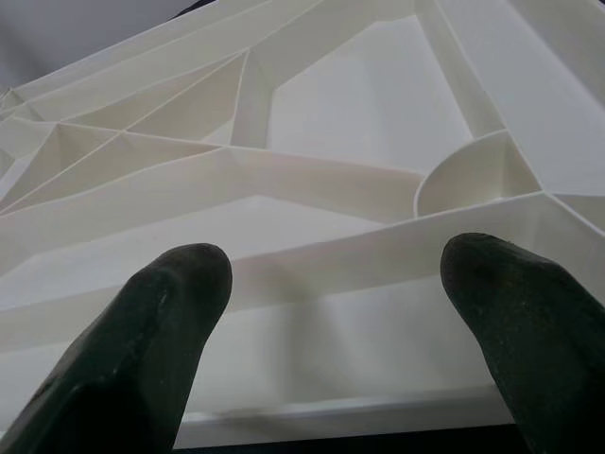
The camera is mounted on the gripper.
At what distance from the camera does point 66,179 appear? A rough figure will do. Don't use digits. twenty-one centimetres
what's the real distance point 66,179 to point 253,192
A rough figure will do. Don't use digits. eleven centimetres
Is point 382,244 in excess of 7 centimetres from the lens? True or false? true
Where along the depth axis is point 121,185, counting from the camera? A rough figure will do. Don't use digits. nineteen centimetres
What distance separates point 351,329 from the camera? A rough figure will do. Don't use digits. thirteen centimetres
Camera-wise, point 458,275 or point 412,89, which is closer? point 458,275
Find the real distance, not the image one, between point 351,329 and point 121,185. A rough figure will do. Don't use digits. fourteen centimetres
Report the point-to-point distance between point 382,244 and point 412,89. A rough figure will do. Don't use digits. eleven centimetres
